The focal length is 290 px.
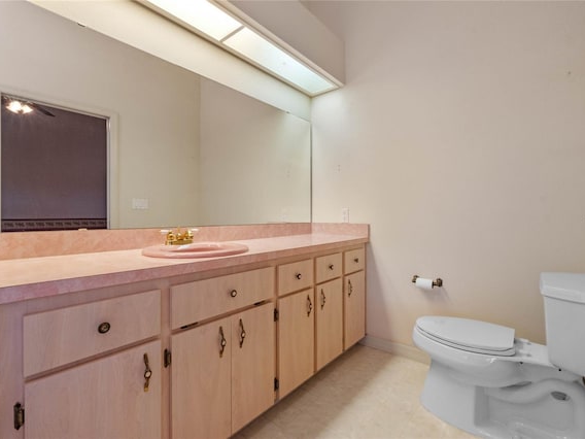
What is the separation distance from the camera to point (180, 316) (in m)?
1.01

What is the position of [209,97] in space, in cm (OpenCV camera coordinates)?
(-53, -77, 181)

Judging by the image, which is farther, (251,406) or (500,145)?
(500,145)

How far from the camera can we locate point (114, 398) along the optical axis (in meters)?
0.85

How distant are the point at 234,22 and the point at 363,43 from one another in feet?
3.50

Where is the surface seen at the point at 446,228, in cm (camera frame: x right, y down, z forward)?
(102, 6, 188)

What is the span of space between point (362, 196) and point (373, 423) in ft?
4.77

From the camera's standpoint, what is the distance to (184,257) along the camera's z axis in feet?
3.67

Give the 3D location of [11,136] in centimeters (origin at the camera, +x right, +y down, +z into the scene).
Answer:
(-107, -32, 109)

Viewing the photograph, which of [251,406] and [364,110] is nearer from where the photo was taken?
[251,406]

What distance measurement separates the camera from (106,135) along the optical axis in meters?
1.36

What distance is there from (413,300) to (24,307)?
2042mm

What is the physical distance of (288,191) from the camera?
7.88 ft

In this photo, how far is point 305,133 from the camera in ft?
8.30

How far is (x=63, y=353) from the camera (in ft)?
2.48

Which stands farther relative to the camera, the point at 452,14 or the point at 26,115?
the point at 452,14

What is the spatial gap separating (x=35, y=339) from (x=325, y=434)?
1238mm

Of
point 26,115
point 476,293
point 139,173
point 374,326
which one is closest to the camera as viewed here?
point 26,115

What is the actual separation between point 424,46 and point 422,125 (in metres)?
0.54

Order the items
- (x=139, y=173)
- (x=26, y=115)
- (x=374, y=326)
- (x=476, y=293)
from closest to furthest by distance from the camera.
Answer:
(x=26, y=115)
(x=139, y=173)
(x=476, y=293)
(x=374, y=326)

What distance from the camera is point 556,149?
1533mm

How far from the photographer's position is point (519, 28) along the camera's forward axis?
1.63m

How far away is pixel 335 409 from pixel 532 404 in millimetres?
928
